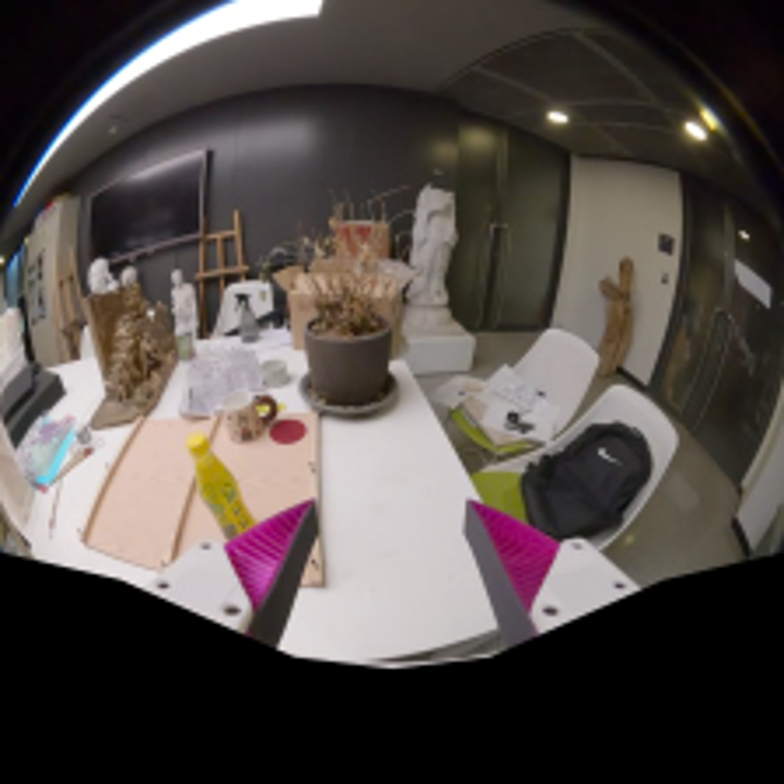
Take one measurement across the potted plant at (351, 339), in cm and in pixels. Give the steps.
True size: about 20.1 cm
Endpoints: (306, 339), (390, 339)
Apparent size = 390 - 306 = 84 px
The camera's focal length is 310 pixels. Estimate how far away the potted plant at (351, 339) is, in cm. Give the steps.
Distance = focal length * true size / apparent size = 310 * 20.1 / 84 = 74.2 cm
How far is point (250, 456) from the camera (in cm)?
62.1
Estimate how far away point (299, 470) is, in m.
0.602
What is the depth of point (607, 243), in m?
2.590
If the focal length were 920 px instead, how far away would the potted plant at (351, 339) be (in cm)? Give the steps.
Distance = focal length * true size / apparent size = 920 * 20.1 / 84 = 220.1 cm
